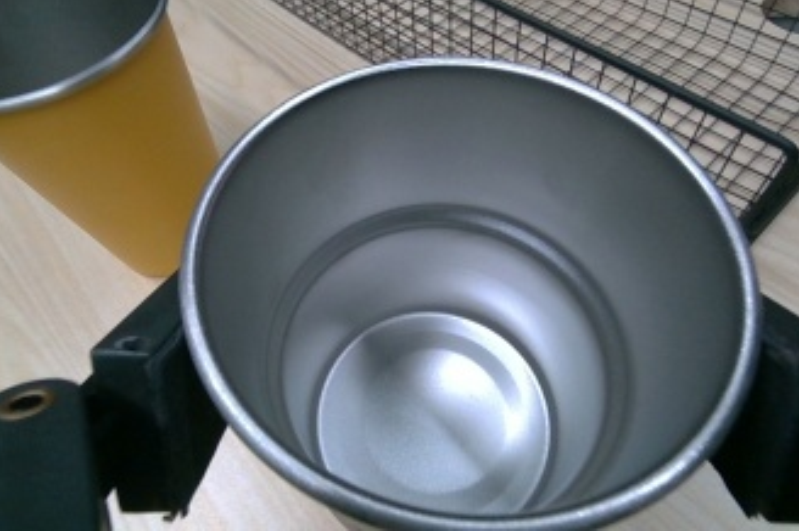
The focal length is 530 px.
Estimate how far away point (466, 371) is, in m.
0.121
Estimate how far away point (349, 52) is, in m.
0.331
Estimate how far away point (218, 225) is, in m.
0.077
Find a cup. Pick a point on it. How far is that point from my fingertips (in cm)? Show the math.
Where the fingertips would meet: pixel (436, 269), depth ≈ 11.2 cm
Cup: pixel (464, 300), depth ≈ 12.5 cm
Forward = object depth - fingertip depth = 12.5 - 11.2 = 1.3 cm
Right of the fingertips ≈ 0.8 cm
Down from the fingertips ≈ 0.8 cm
Total distance = sqrt(forward^2 + right^2 + down^2) = sqrt(1.3^2 + 0.8^2 + 0.8^2) = 1.7 cm
